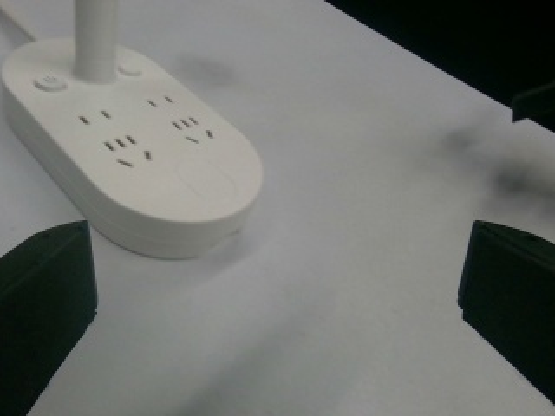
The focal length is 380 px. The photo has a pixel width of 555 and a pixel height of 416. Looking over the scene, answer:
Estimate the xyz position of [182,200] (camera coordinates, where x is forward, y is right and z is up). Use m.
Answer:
(0.176, -0.045, 0.004)

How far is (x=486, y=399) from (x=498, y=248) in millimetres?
160

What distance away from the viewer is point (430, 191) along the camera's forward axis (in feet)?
1.06

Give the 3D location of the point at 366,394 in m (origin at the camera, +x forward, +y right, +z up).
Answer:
(0.178, 0.041, -0.087)

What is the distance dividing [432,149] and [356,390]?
272 mm

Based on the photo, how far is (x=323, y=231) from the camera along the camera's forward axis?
0.24m

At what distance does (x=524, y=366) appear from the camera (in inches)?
3.09

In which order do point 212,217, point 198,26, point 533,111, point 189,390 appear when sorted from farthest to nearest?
point 198,26 → point 533,111 → point 212,217 → point 189,390

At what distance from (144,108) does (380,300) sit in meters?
0.18

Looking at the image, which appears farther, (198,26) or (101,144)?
(198,26)

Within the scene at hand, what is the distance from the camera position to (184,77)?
315 millimetres

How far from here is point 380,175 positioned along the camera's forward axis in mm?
315

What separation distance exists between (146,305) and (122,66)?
0.16 m

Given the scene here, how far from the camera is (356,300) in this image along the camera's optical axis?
0.21 m

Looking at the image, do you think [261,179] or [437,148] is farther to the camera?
[437,148]

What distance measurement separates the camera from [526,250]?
7.9 centimetres

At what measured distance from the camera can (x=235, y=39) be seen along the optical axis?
40.3cm

